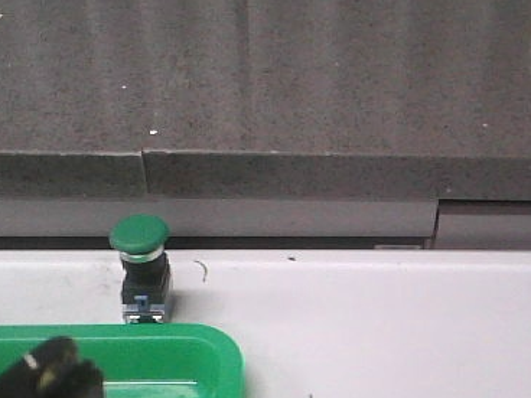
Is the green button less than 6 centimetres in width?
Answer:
yes
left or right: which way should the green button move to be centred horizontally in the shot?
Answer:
right
